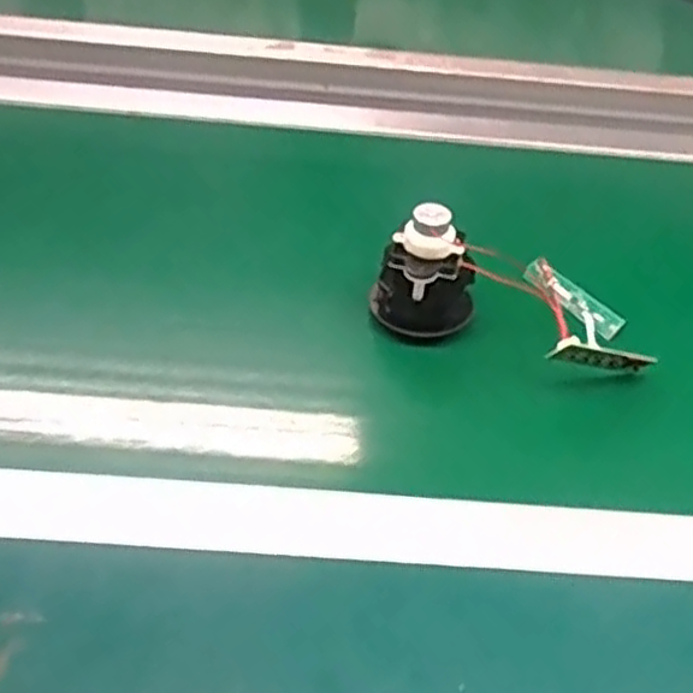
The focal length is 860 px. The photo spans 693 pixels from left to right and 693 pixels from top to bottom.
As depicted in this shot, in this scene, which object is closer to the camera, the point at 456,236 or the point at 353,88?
the point at 456,236

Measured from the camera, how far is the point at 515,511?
47.4cm

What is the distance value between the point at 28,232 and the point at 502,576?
84.0cm

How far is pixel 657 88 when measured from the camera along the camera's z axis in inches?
34.66

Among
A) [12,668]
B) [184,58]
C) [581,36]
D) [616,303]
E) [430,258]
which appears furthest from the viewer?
[581,36]

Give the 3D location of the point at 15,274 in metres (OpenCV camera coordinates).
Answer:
(-0.444, -0.097, 1.168)

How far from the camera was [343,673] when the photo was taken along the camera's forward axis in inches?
15.06

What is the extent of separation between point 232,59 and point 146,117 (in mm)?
120

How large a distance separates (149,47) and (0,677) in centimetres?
63.9

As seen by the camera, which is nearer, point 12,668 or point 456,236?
point 12,668

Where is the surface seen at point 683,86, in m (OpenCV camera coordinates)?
(0.356, -0.275, 0.884)

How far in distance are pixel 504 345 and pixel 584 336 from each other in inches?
2.21

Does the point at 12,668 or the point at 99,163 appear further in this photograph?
the point at 99,163

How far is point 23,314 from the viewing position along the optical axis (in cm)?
128.1

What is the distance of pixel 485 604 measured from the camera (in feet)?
1.390

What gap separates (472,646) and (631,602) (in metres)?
0.091

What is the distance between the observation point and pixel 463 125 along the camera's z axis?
0.788 metres

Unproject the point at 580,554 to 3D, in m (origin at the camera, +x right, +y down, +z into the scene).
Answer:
(0.129, 0.113, 0.473)

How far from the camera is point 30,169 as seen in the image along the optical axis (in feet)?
2.982

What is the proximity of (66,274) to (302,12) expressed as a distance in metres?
0.475

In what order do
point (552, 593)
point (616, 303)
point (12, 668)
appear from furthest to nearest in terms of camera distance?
point (616, 303)
point (552, 593)
point (12, 668)

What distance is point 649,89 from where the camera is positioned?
88.0 cm

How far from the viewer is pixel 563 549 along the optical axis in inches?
18.66
